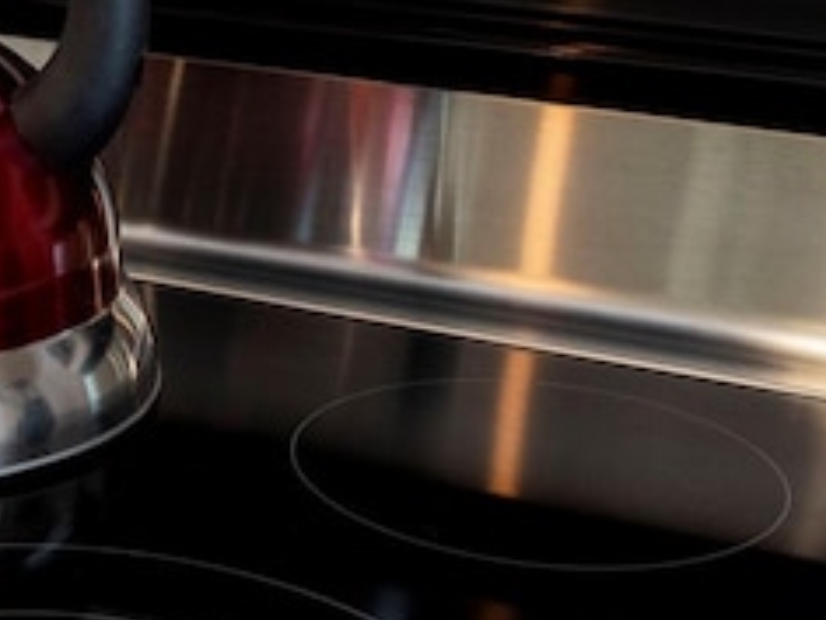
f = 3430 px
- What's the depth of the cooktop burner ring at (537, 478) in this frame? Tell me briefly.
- Around 109.0 cm.
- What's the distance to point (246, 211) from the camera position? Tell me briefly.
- 126.7 cm, roughly.
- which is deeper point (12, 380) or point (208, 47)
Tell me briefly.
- It's point (208, 47).
